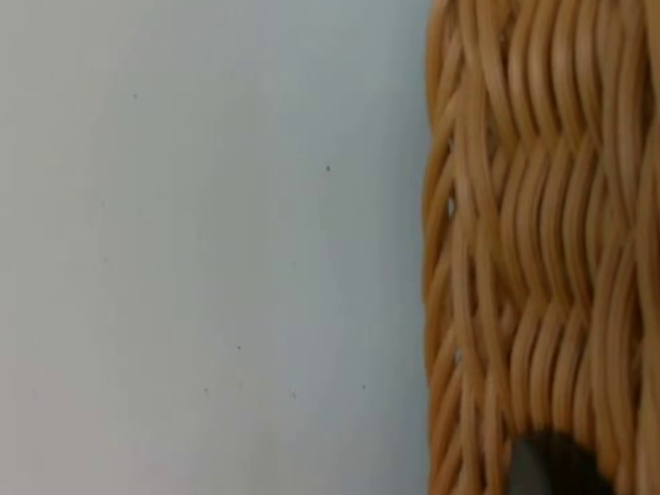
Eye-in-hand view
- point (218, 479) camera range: 246 mm
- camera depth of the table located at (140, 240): 229 mm
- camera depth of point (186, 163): 238 mm
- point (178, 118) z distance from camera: 236 mm
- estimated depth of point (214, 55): 243 mm
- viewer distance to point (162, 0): 232 mm
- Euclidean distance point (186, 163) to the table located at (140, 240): 27 mm
